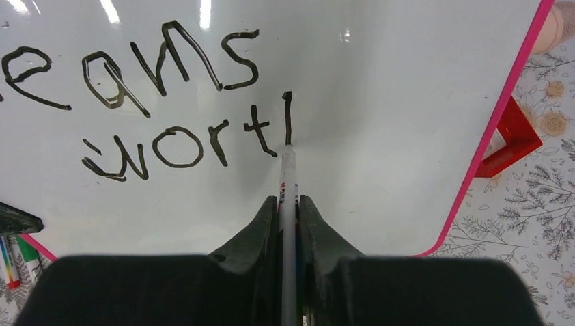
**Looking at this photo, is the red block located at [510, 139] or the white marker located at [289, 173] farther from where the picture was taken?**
The more distant is the red block.

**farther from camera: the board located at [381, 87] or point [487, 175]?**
That's point [487, 175].

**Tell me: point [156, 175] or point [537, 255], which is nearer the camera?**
Point [156, 175], I think.

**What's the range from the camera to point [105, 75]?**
Somewhere near 15.1 centimetres.

